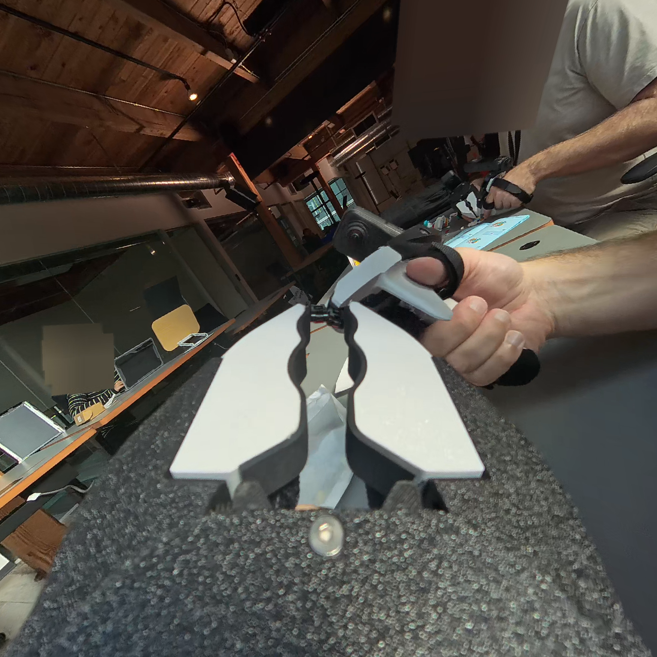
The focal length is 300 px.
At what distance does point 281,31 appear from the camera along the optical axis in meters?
3.984

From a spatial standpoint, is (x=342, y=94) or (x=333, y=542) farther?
(x=342, y=94)

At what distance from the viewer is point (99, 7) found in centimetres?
251.8

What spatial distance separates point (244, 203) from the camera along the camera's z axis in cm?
306.4

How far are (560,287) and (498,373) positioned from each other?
9.5 centimetres

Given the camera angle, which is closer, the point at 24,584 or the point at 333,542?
the point at 333,542

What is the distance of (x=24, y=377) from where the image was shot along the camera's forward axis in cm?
299.4

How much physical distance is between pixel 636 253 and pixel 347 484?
0.315 m

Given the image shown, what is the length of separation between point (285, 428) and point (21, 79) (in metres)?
4.356

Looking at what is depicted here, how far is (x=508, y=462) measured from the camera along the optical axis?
6.5 centimetres

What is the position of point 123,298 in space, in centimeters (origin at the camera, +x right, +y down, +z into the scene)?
(-281.2, -41.4, 414.9)

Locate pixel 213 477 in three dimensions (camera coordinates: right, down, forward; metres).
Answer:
(-0.024, 0.031, 0.063)

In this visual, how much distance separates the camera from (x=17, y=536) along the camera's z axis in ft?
5.477

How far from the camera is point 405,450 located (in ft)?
0.221

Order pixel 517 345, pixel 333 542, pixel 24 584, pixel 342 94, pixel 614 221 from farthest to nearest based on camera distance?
pixel 342 94 > pixel 24 584 > pixel 614 221 > pixel 517 345 > pixel 333 542

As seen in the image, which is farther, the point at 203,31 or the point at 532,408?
the point at 203,31

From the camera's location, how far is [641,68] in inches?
25.49

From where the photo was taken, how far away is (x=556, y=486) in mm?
60

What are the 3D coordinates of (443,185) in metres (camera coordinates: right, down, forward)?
(0.555, -0.690, 1.453)

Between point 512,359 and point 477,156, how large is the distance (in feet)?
6.168

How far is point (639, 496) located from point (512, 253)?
0.529 m

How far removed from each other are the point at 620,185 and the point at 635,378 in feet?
2.824

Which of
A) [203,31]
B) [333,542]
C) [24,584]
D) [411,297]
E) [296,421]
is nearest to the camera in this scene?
[333,542]
